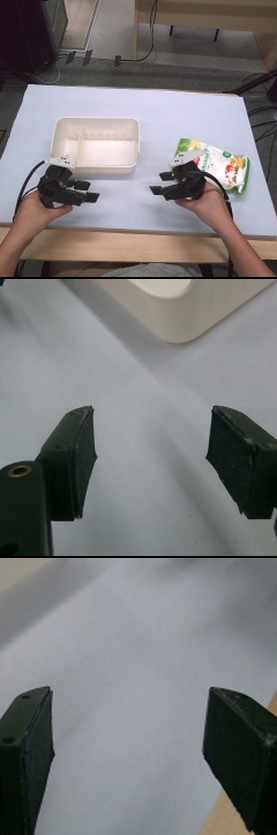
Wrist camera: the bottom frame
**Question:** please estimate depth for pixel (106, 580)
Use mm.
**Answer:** About 203 millimeters.

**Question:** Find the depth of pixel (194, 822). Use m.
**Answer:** About 0.168 meters.

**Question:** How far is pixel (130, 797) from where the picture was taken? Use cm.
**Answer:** About 15.7 centimeters.

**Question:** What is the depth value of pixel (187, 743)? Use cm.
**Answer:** About 18.5 centimeters.

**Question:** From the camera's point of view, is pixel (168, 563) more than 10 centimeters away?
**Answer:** Yes.

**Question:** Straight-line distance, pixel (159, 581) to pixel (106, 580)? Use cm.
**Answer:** About 4.1 centimeters.

